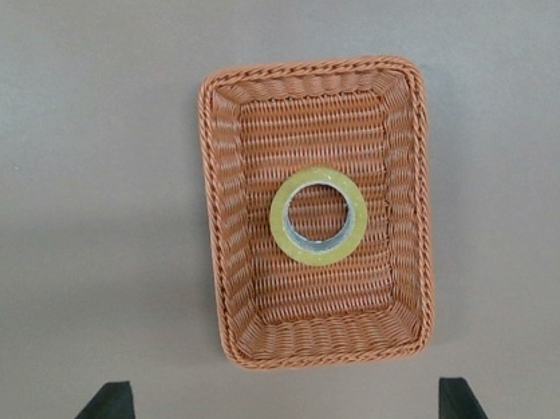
1. Is the basket near 348,117 less likely than the tape near 312,252 to fit entirely within the robot hand?
yes
2. Would you advise leaving a smaller empty area for the tape near 312,252 than for the basket near 348,117 on a desk?
yes
